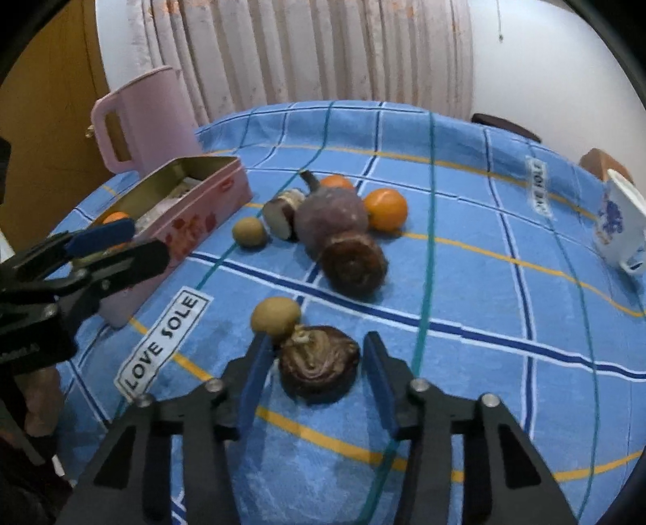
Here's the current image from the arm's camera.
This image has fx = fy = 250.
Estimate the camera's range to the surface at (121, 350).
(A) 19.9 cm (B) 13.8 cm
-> (B)
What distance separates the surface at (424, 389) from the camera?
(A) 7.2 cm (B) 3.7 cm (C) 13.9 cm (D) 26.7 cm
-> (A)
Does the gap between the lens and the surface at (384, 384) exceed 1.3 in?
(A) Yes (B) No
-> (A)
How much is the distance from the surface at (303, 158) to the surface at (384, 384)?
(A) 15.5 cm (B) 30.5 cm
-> (B)
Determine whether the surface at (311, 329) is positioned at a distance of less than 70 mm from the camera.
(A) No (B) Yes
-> (A)
